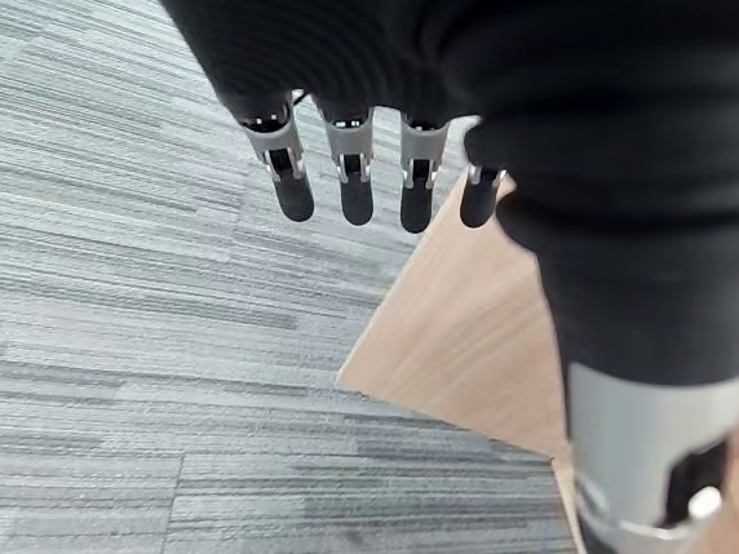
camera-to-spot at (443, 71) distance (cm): 6.3
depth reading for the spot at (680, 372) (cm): 5.7
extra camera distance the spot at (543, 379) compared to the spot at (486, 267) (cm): 10.2
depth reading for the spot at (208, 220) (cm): 64.3
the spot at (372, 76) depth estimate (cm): 7.9
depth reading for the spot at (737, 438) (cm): 61.9
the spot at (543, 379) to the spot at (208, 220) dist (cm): 52.5
